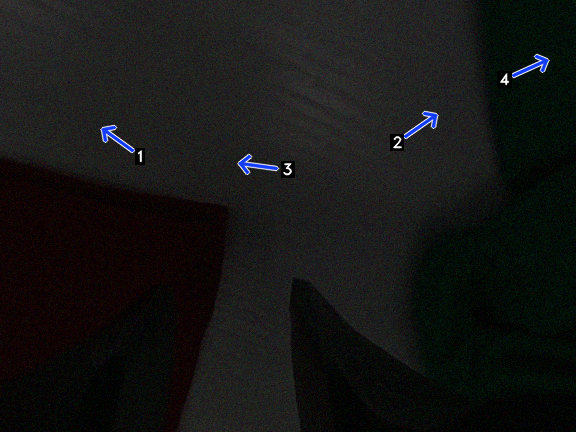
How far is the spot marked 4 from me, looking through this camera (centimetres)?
15.9
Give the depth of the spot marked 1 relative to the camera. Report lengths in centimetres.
15.7
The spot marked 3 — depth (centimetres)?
16.5
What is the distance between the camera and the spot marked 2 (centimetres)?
16.8
